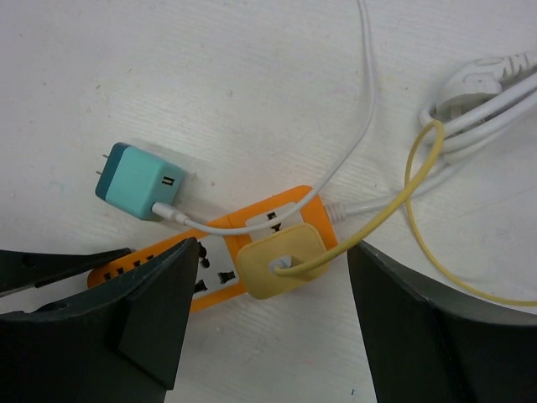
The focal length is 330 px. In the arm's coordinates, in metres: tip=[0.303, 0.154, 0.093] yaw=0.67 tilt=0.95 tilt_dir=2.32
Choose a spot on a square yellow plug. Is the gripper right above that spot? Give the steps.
Square yellow plug: pixel (297, 243)
Spot straight below the gripper: (276, 244)
Error right in the picture ≈ 0.011 m
Error up in the picture ≈ 0.001 m
Picture right, in the arm's axes = (cos(yaw), sin(yaw)) = (cos(0.67), sin(0.67)) = (0.784, 0.621)
Picture up, in the arm's axes = (-sin(yaw), cos(yaw)) = (-0.621, 0.784)
Move = error right × picture right + error up × picture up = 0.011 × (0.784, 0.621) + 0.001 × (-0.621, 0.784) = (0.008, 0.008) m
Target = tip + move = (0.303, 0.154) + (0.008, 0.008) = (0.311, 0.162) m
Distance to move = √(0.008² + 0.008²) = 0.011 m
Lined up (within 0.02 m)? 0.011 < 0.02, so yes
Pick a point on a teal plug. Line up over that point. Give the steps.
Teal plug: pixel (137, 180)
Spot straight below the gripper: (276, 244)
Error right in the picture ≈ -0.091 m
Error up in the picture ≈ 0.039 m
Picture right, in the arm's axes = (cos(yaw), sin(yaw)) = (cos(0.67), sin(0.67)) = (0.784, 0.621)
Picture up, in the arm's axes = (-sin(yaw), cos(yaw)) = (-0.621, 0.784)
Move = error right × picture right + error up × picture up = -0.091 × (0.784, 0.621) + 0.039 × (-0.621, 0.784) = (-0.096, -0.026) m
Target = tip + move = (0.303, 0.154) + (-0.096, -0.026) = (0.207, 0.128) m
Distance to move = √((-0.096)² + (-0.026)²) = 0.099 m
Lined up already (within 0.02 m)? 0.099 ≥ 0.02, so no
